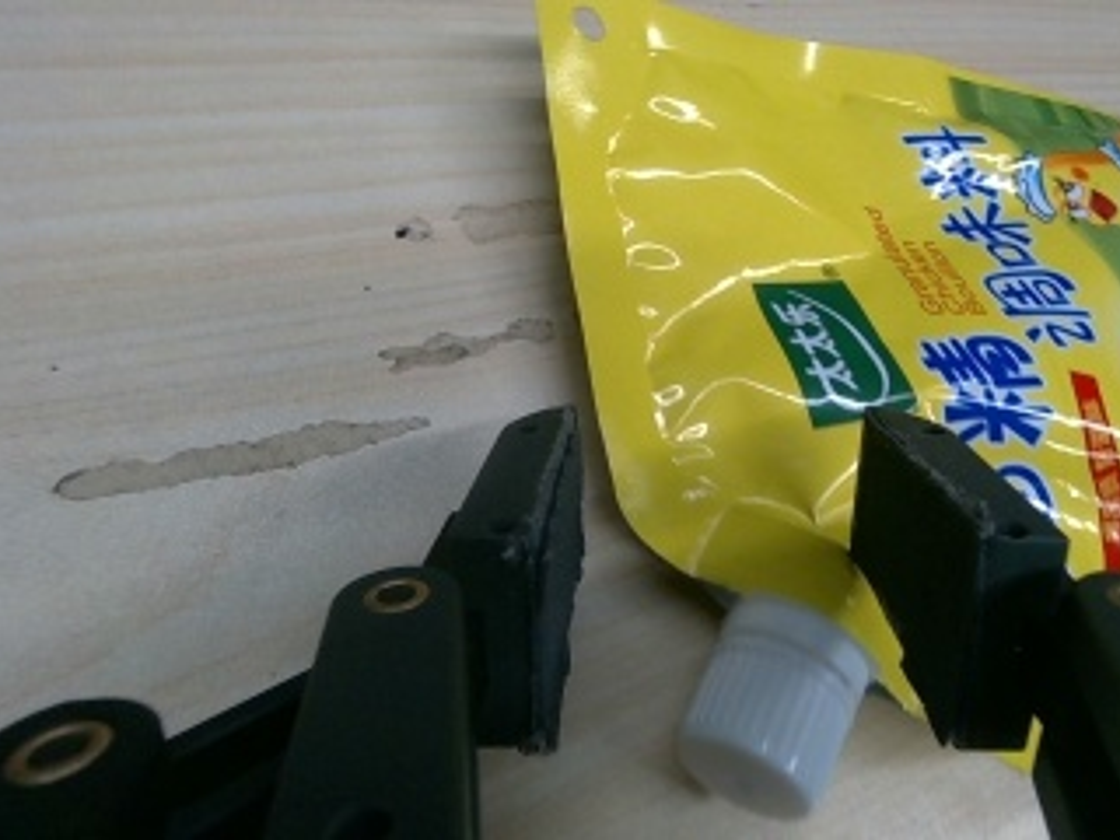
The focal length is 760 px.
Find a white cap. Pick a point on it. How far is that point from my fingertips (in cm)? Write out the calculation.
Where the fingertips would meet: pixel (719, 470), depth ≈ 11.4 cm
White cap: pixel (771, 715), depth ≈ 9.6 cm
Forward = object depth − fingertip depth = 9.6 − 11.4 = -1.8 cm
Right of the fingertips ≈ 0.5 cm
Down from the fingertips ≈ 3.0 cm
Distance = √(forward² + right² + down²) = √((-1.8)² + 0.5² + 3.0²) = 3.5 cm
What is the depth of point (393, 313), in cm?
12.9
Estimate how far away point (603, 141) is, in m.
0.14
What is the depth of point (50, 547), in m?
0.10
